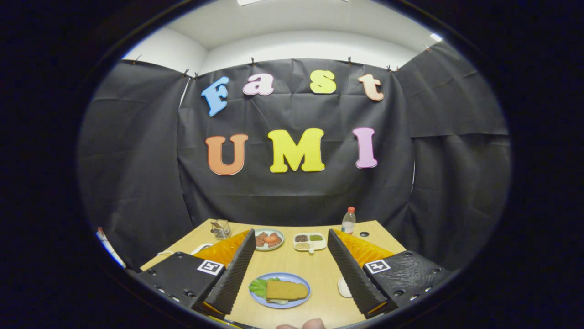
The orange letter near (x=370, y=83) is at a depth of 0.838 m.
